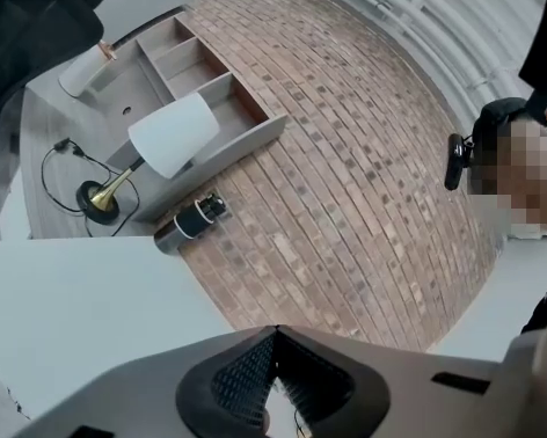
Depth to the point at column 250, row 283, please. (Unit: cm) About 59.8 centimetres.
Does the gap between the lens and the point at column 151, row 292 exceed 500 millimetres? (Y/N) N.
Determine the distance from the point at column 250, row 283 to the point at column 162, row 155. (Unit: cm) About 47.9 centimetres.
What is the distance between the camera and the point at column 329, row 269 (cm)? About 61.6 centimetres.
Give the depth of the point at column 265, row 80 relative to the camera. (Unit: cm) About 65.0 centimetres.
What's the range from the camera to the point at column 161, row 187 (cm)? About 56.8 centimetres.
